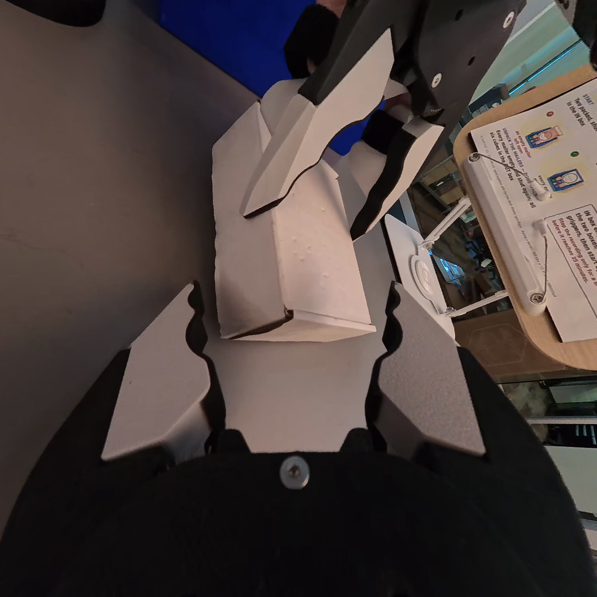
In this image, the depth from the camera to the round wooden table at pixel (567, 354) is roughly 25 cm.
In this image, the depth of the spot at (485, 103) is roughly 274 cm.
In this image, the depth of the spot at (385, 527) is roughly 4 cm.
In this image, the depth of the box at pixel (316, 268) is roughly 16 cm.
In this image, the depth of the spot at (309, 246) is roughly 16 cm.
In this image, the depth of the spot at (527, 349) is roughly 205 cm.
